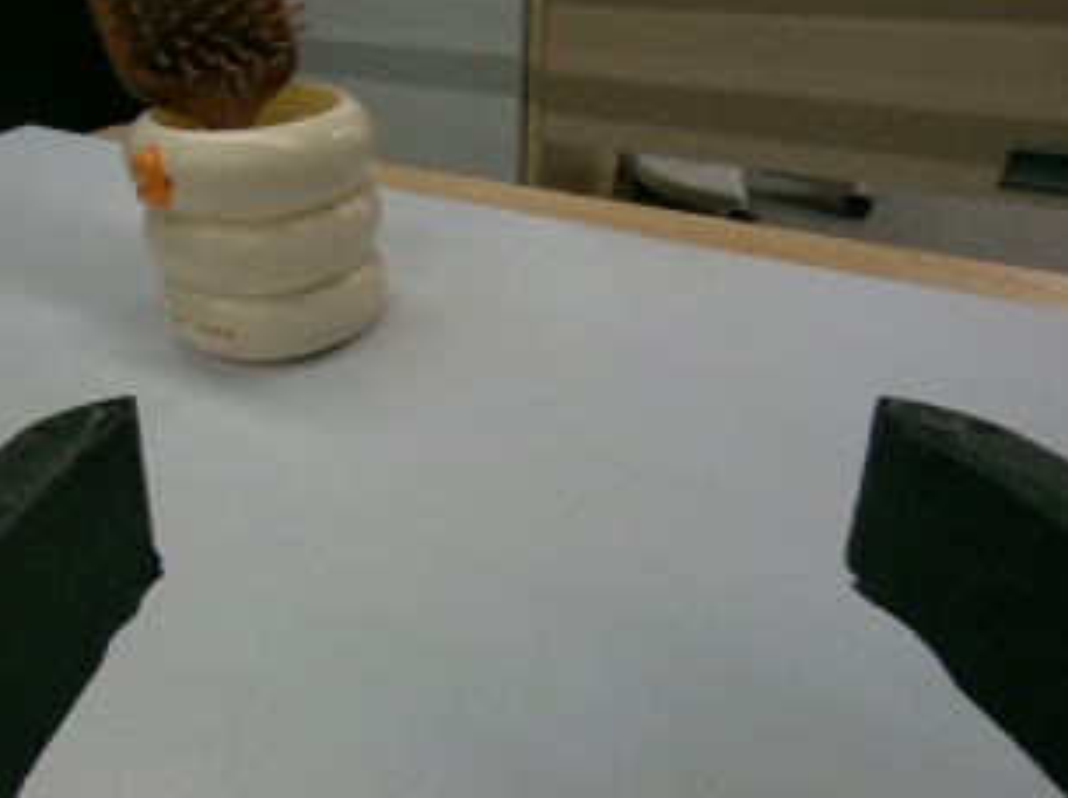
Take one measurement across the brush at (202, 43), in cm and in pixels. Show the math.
True span ≈ 7.6 cm
Opposite edges: (103, 43), (295, 43)
Span in pixels = 295 - 103 = 192 px
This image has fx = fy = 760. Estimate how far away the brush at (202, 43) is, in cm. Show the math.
Depth = focal length × true span / span in pixels = 760 × 7.6 / 192 = 30.1 cm
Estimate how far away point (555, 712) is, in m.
0.192
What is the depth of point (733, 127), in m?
1.360
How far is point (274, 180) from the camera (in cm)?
28.4
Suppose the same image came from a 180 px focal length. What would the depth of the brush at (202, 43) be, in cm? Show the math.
Depth = focal length × true span / span in pixels = 180 × 7.6 / 192 = 7.1 cm
